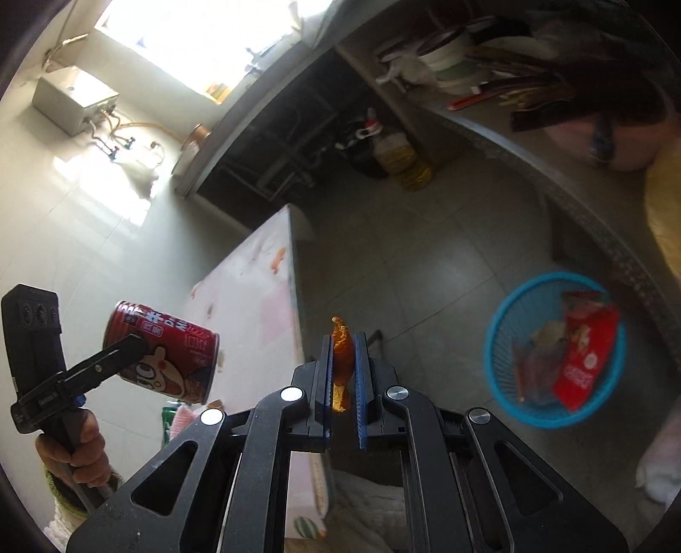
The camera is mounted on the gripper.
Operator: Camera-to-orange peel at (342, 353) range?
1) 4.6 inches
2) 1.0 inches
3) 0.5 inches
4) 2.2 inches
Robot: 1) 4.6 inches
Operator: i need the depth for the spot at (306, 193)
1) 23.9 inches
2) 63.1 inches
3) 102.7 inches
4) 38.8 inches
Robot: 2) 63.1 inches
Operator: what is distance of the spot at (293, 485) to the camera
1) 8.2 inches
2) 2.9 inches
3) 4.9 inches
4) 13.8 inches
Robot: 1) 8.2 inches
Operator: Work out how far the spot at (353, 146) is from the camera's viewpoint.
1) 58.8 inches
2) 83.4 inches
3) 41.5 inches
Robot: 3) 41.5 inches
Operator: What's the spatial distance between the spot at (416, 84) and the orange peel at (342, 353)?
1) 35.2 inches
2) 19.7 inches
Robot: 1) 35.2 inches
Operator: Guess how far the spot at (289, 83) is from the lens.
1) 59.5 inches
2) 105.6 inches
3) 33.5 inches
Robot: 3) 33.5 inches
